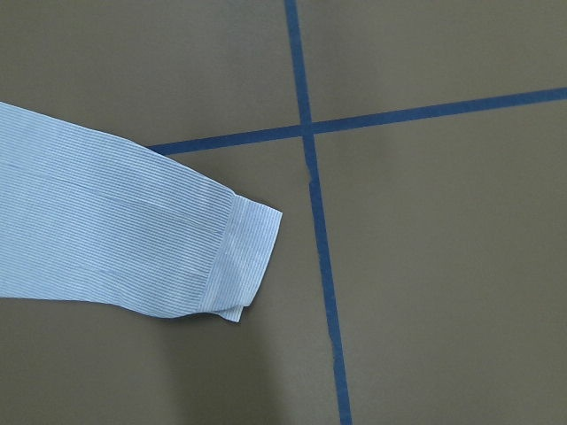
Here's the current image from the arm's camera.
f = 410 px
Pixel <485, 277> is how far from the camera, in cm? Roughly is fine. 35 cm.
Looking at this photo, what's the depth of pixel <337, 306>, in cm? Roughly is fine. 35 cm.
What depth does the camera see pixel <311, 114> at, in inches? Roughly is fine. 14 in.
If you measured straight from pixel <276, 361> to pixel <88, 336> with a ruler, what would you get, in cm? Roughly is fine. 17 cm.
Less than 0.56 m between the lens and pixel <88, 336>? Yes.
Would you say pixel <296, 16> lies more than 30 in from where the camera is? No.
